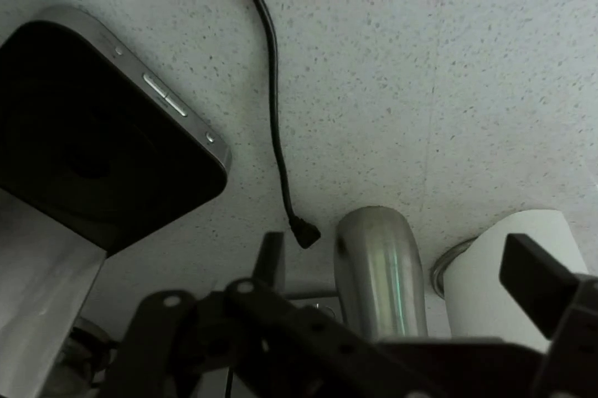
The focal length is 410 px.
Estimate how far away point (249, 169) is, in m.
0.373
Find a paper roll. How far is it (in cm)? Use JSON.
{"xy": [478, 292], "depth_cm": 40.3}
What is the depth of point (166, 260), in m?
0.463
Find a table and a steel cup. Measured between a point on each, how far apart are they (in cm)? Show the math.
Table: pixel (401, 127), depth ≈ 34.3 cm
Steel cup: pixel (379, 271), depth ≈ 36.4 cm
Offset across the image ≈ 12.6 cm
Depth offset = 36.4 - 34.3 = 2.1 cm
Total distance = sqrt(offset across the image^2 + depth offset^2) = sqrt(12.6^2 + 2.1^2) = 12.8 cm
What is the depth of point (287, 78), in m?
0.310
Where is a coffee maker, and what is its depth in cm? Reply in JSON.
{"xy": [88, 165], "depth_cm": 32.5}
